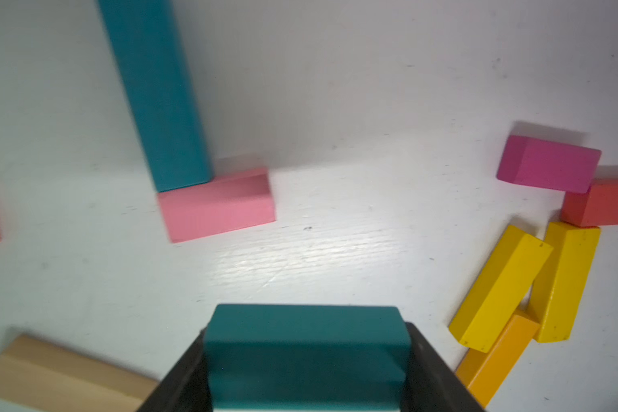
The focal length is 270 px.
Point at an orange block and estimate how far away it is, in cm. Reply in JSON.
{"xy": [482, 371], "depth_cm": 21.1}
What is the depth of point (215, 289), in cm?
17.6
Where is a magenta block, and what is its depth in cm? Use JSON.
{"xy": [541, 164], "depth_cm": 17.1}
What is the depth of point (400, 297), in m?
0.20
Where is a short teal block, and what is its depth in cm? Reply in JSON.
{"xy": [294, 357], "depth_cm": 7.7}
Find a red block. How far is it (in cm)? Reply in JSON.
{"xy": [617, 202], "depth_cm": 18.9}
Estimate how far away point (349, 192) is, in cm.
17.1
